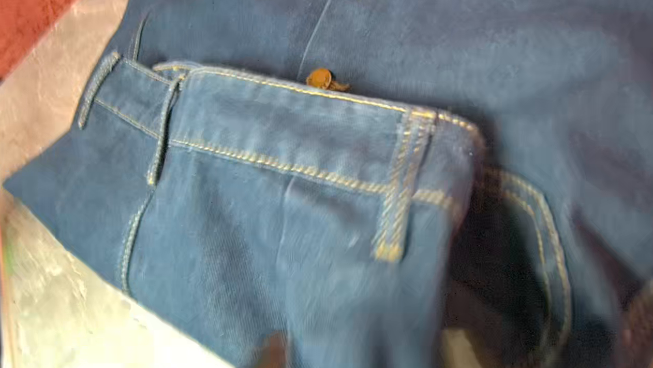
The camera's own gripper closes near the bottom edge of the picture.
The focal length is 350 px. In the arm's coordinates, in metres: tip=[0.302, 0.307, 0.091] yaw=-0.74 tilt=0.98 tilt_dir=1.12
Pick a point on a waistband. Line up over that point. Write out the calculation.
Waistband: pixel (395, 152)
Going straight down, the gripper lands at: (402, 349)
Error right in the image ≈ 0.000 m
Error up in the image ≈ 0.071 m
Image right, in the arm's axes = (cos(yaw), sin(yaw)) = (cos(-0.74), sin(-0.74)) = (0.738, -0.674)
Image up, in the arm's axes = (-sin(yaw), cos(yaw)) = (0.674, 0.738)
Move = error right × image right + error up × image up = 0.000 × (0.738, -0.674) + 0.071 × (0.674, 0.738) = (0.048, 0.052) m
New position = tip + move = (0.302, 0.307) + (0.048, 0.052) = (0.350, 0.359) m
Distance to move = √(0.048² + 0.052²) = 0.071 m
Lined up already (within 0.02 m)? 0.071 ≥ 0.02, so no
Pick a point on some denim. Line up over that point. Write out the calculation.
Denim: pixel (578, 61)
Going straight down, the gripper lands at: (402, 349)
Error right in the image ≈ 0.084 m
Error up in the image ≈ 0.113 m
Image right, in the arm's axes = (cos(yaw), sin(yaw)) = (cos(-0.74), sin(-0.74)) = (0.738, -0.674)
Image up, in the arm's axes = (-sin(yaw), cos(yaw)) = (0.674, 0.738)
Move = error right × image right + error up × image up = 0.084 × (0.738, -0.674) + 0.113 × (0.674, 0.738) = (0.138, 0.027) m
New position = tip + move = (0.302, 0.307) + (0.138, 0.027) = (0.440, 0.334) m
Distance to move = √(0.138² + 0.027²) = 0.141 m
Lined up already (within 0.02 m)? 0.141 ≥ 0.02, so no
